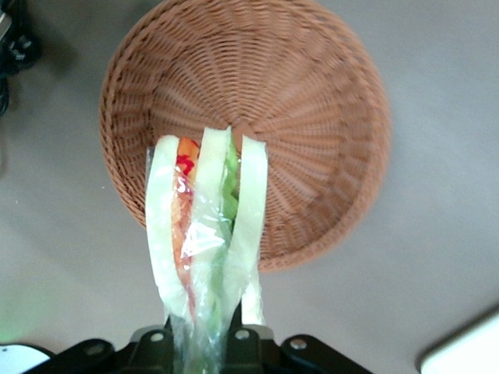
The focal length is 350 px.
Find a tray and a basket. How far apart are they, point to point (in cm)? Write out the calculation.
Tray: pixel (495, 350), depth ≈ 43.6 cm
Basket: pixel (306, 81), depth ≈ 35.6 cm
Difference in the image plane ≈ 40.2 cm
Depth difference = 43.6 - 35.6 = 8.0 cm
Straight-line distance = sqrt(difference in the image plane^2 + depth difference^2) = sqrt(40.2^2 + 8.0^2) = 41.0 cm
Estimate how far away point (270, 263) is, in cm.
38.6
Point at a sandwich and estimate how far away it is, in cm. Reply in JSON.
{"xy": [207, 223], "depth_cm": 13.7}
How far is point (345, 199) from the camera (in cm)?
36.2
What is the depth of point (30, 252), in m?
0.495
